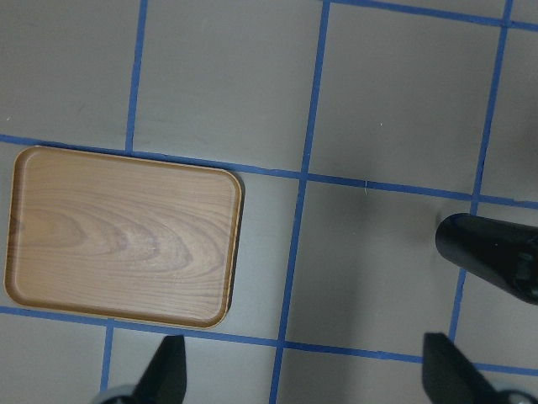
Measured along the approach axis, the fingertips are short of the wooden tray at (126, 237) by 37.7 centimetres.
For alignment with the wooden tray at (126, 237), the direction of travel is left.
